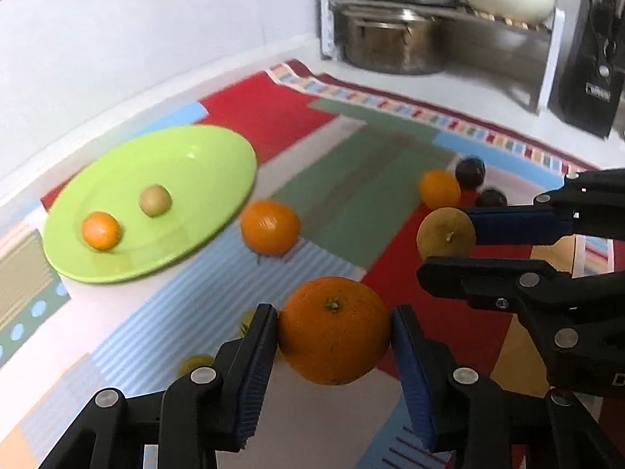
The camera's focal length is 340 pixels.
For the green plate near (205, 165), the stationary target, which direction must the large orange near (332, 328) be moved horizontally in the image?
left
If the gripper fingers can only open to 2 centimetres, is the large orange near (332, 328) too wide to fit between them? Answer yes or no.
Yes
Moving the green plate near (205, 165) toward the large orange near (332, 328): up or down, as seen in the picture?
down
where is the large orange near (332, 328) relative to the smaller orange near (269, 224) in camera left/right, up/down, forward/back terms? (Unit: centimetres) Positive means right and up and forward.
4.0, -3.3, -10.5
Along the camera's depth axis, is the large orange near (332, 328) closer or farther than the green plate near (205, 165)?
closer
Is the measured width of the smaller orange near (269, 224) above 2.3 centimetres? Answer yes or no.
Yes
